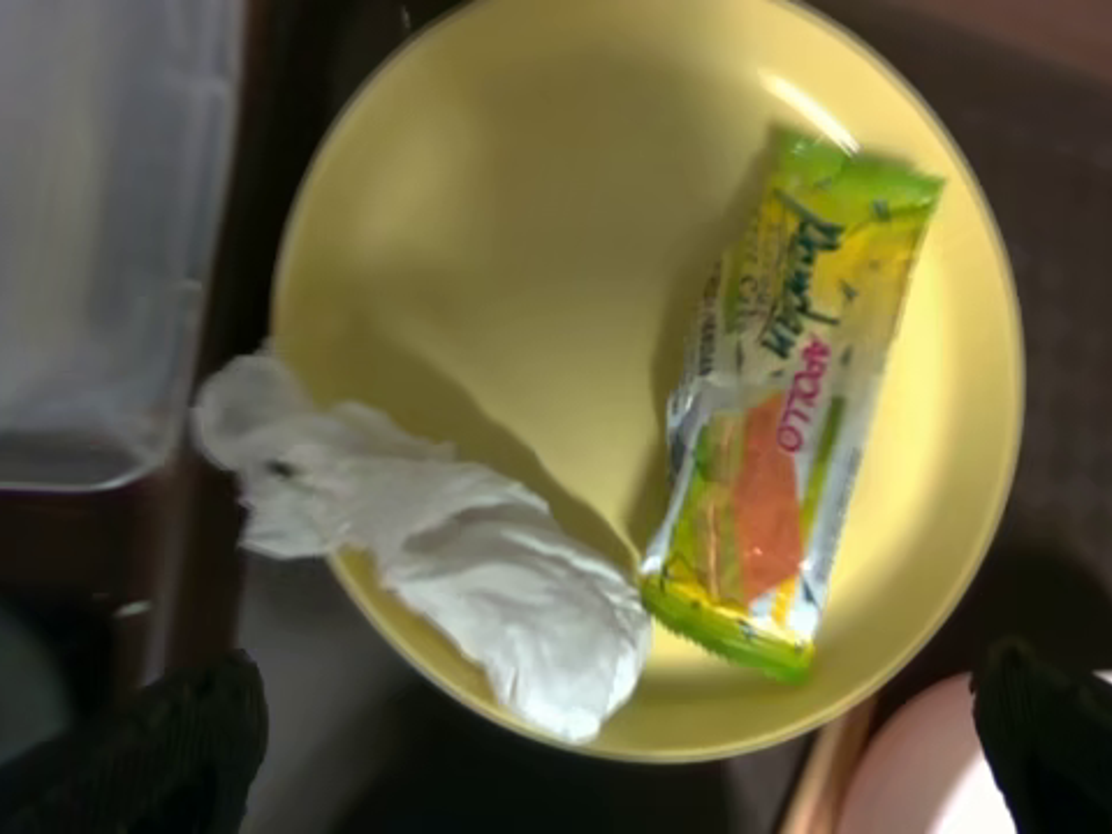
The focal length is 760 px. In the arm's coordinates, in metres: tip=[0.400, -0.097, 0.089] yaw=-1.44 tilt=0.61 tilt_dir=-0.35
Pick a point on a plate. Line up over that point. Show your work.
Plate: at (529, 181)
Where the gripper would land: (522, 611)
Offset right in the picture ~ 0.005 m
Offset up in the picture ~ 0.097 m
Picture right, in the arm's axes = (cos(yaw), sin(yaw)) = (cos(-1.44), sin(-1.44)) = (0.130, -0.991)
Picture up, in the arm's axes = (-sin(yaw), cos(yaw)) = (0.991, 0.130)
Move = offset right * picture right + offset up * picture up = 0.005 * (0.130, -0.991) + 0.097 * (0.991, 0.130) = (0.097, 0.008) m
Target = tip + move = (0.400, -0.097) + (0.097, 0.008) = (0.497, -0.089) m
Length of the move = sqrt(0.097**2 + 0.008**2) = 0.097 m
Lined up before moving (within 0.02 m)? 0.097 >= 0.02, so no
